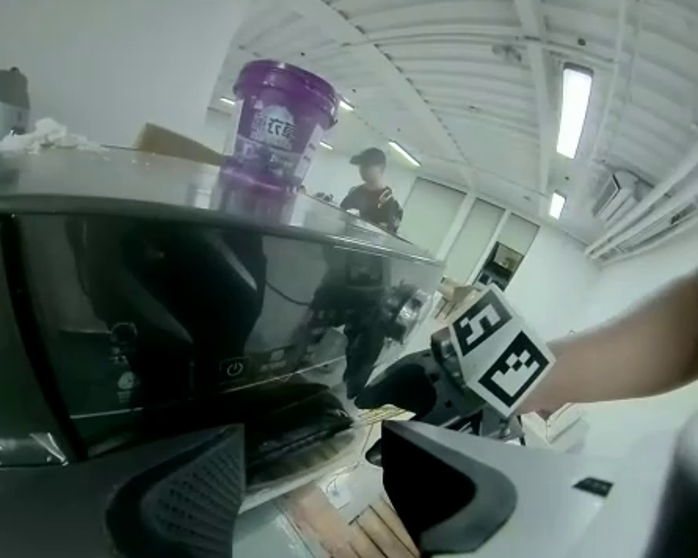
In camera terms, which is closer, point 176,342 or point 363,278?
point 176,342

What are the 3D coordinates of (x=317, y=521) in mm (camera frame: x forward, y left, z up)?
(518, 72, -765)

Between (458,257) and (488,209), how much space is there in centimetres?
123.7

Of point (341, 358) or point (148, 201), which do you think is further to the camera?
point (341, 358)

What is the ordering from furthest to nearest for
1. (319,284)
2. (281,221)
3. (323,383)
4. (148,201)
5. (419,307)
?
(419,307)
(323,383)
(319,284)
(281,221)
(148,201)

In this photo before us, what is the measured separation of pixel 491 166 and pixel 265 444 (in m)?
4.709

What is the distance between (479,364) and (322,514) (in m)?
0.806

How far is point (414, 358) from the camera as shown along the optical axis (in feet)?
0.872

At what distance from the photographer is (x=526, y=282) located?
4120 millimetres

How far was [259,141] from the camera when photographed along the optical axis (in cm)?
29.2

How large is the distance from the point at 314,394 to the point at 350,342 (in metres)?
0.057

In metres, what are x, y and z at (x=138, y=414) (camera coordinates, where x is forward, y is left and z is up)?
(0.075, 0.100, -0.063)

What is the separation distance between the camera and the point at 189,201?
0.078 metres

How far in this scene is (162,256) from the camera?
0.217 ft

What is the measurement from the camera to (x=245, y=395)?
12.4 cm

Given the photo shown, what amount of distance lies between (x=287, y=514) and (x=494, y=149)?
4.335 m

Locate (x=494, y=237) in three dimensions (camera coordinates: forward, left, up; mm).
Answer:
(4753, -3081, 928)

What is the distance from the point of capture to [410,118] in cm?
340.6

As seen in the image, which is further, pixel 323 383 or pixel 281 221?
pixel 323 383

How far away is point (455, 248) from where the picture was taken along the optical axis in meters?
5.183

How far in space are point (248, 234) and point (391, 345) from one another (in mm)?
224

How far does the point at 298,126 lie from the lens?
0.301 meters

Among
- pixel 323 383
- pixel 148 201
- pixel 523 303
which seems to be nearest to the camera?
pixel 148 201
